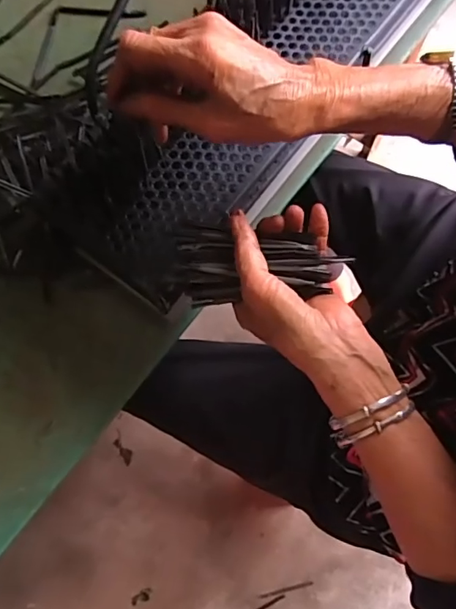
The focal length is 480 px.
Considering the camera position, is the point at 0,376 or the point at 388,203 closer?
the point at 0,376

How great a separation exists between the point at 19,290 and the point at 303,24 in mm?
368

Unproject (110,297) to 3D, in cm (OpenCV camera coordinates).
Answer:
(-11.3, -0.6, 47.3)

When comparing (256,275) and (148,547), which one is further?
(148,547)

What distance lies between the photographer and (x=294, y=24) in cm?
44.2

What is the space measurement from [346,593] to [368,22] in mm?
981

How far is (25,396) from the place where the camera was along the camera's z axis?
46.1cm

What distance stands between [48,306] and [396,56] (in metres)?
0.47

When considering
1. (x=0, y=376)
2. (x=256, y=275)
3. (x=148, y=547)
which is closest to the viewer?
(x=256, y=275)

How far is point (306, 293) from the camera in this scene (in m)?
0.35

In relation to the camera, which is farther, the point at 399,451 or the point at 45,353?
the point at 45,353

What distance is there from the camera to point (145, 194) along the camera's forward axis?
41.5 centimetres

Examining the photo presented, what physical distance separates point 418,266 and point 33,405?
1.348ft

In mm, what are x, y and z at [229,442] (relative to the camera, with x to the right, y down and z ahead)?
(3, 156, 542)

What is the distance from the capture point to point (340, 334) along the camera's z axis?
0.32m

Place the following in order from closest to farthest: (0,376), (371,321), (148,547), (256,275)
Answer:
(256,275)
(0,376)
(371,321)
(148,547)

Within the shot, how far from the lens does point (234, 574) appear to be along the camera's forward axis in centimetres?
95.6

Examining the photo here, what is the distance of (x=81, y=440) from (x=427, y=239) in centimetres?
40.3

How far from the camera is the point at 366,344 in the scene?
0.32 m

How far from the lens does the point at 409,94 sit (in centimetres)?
32.6

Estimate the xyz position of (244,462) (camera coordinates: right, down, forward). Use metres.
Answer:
(0.020, 0.177, 0.536)

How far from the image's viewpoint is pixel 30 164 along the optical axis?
51.4cm

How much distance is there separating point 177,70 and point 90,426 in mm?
313
